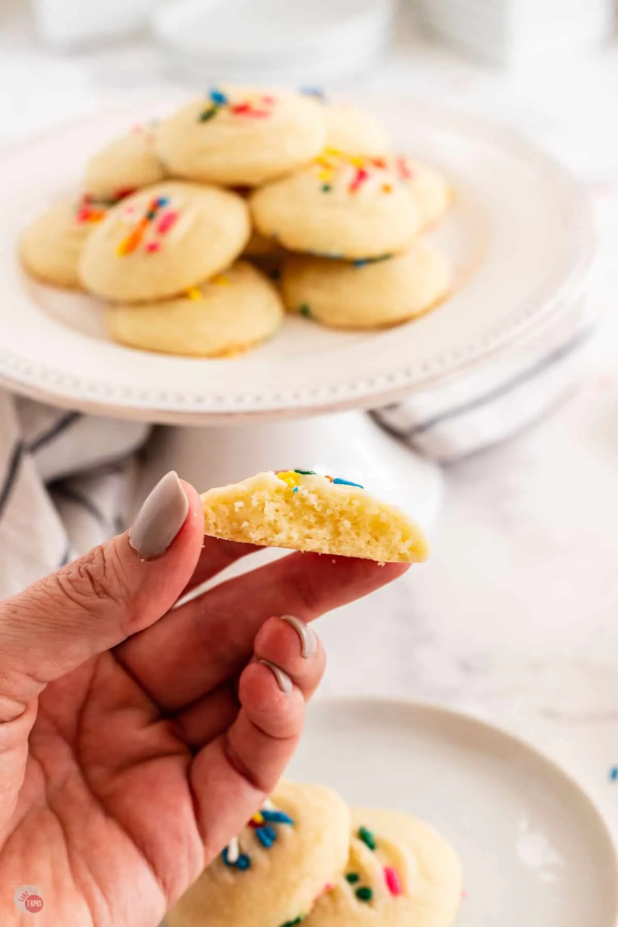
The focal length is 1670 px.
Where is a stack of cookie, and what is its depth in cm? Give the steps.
Pixel: (250, 213)
Opposite edges: (20, 243), (447, 206)
Apparent size = √((447 - 20)² + (243 - 206)²) = 429 px
Physical size ≈ 15.5 cm
Depth = focal length · physical size / apparent size = 1670 · 15.5 / 429 = 60.3 cm
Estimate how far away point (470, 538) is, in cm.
62.3
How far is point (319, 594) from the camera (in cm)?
46.3
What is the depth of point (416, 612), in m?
0.594
